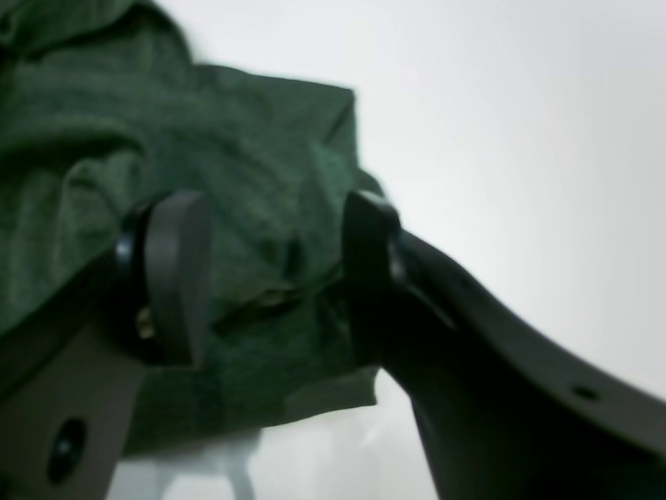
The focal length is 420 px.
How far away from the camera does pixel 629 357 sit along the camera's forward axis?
8.43 inches

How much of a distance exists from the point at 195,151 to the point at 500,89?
0.143m

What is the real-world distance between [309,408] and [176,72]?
0.177 meters

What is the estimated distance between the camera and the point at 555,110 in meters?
0.201

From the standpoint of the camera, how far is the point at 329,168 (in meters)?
0.199

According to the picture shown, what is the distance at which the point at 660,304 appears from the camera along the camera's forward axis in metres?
0.211

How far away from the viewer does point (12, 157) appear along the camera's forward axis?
17.4 cm

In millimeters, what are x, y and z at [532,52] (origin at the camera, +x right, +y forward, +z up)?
(90, 198, 90)

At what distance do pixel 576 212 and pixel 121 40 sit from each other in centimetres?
23.0

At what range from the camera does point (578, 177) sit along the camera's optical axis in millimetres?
204

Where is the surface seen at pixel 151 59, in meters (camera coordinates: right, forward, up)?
(-0.086, 0.190, 0.091)

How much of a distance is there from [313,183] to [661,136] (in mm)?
160

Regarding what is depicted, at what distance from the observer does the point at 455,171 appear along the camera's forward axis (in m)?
0.204

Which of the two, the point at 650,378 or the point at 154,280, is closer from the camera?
the point at 154,280

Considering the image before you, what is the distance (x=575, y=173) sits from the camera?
0.669 ft

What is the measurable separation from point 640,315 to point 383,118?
0.154 metres

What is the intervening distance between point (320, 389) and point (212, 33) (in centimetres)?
18.1

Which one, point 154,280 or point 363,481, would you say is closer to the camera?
point 154,280

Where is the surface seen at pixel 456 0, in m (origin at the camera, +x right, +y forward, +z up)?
(0.056, 0.194, 0.114)

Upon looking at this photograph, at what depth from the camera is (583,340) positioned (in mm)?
213
